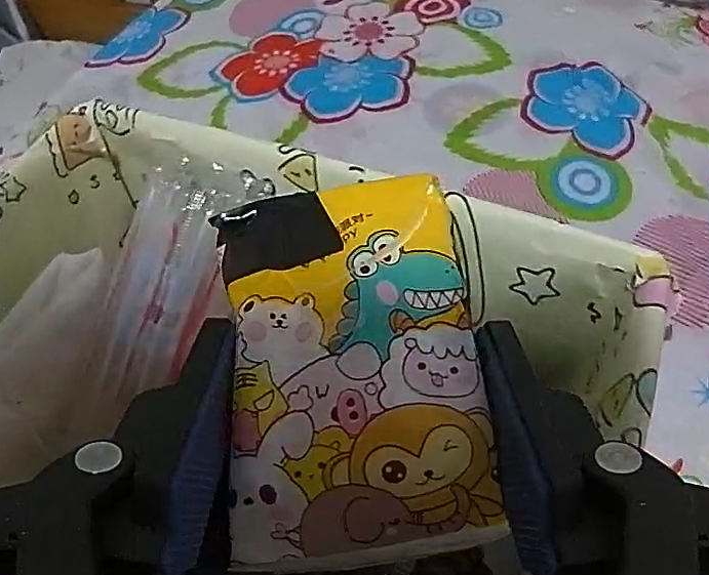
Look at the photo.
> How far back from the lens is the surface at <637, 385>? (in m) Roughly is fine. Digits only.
0.13
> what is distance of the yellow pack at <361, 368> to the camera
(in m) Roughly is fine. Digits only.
0.11
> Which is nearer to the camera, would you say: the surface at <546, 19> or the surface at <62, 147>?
surface at <62, 147>
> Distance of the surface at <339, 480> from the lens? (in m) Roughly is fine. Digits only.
0.10
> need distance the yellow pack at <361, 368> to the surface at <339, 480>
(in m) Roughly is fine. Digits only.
0.02
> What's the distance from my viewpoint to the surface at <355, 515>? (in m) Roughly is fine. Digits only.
0.10
